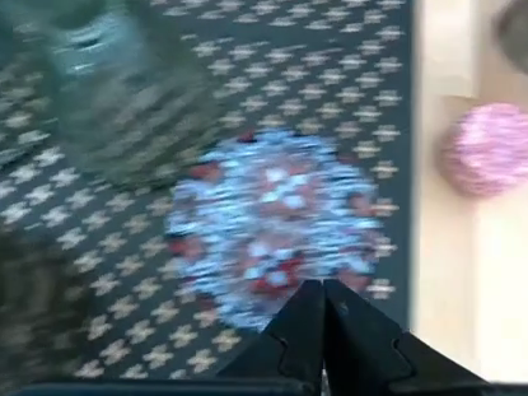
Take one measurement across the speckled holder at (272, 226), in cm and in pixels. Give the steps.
Physical span ≈ 8.2 cm
Opposite edges: (178, 259), (372, 185)
Span in the image = √((372 − 178)² + (259 − 185)²) = 208 px
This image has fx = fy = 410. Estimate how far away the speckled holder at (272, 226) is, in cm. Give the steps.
Distance from the camera = focal length × physical span ÷ span in the image = 410 × 8.2 ÷ 208 = 16.2 cm
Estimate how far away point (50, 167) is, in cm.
16.5
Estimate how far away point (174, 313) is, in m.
0.153
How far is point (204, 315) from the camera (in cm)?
15.3
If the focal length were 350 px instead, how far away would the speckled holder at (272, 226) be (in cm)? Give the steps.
Distance from the camera = focal length × physical span ÷ span in the image = 350 × 8.2 ÷ 208 = 13.8 cm
